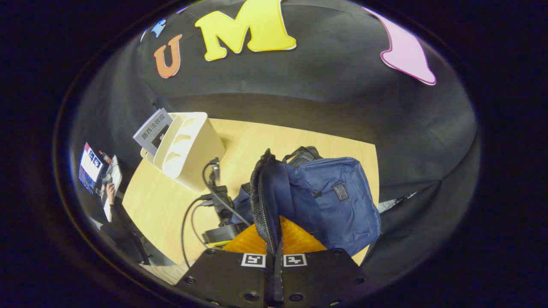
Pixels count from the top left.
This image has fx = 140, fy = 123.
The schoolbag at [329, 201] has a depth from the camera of 328 mm.
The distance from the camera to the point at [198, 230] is 391 mm.
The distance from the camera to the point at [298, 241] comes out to 91 mm.
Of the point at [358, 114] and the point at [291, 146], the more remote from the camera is the point at [291, 146].
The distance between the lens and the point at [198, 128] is 369 mm.
